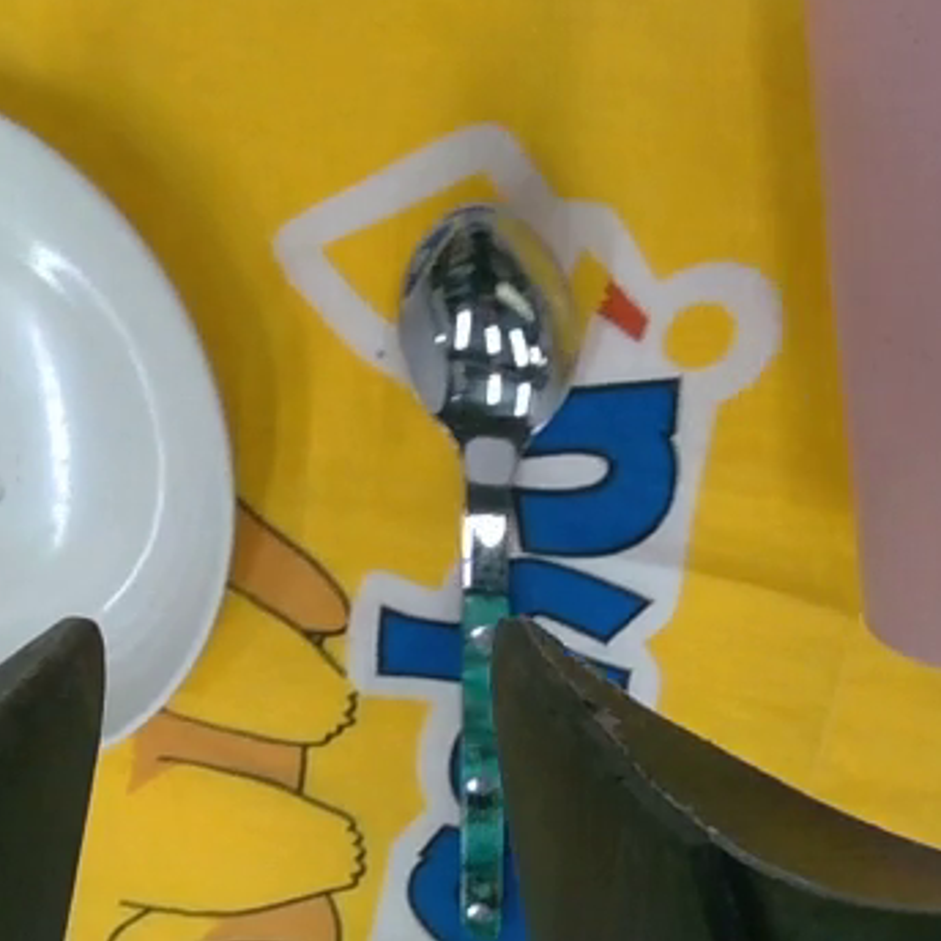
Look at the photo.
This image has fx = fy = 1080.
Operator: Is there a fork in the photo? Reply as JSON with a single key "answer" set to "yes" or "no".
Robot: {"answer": "no"}
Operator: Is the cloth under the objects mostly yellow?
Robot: Yes, the cloth is mostly yellow.
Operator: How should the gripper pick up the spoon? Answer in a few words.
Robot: Grip the handle from both sides.
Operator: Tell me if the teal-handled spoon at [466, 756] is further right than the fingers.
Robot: Yes
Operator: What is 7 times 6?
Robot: 7 times 6 is 42.
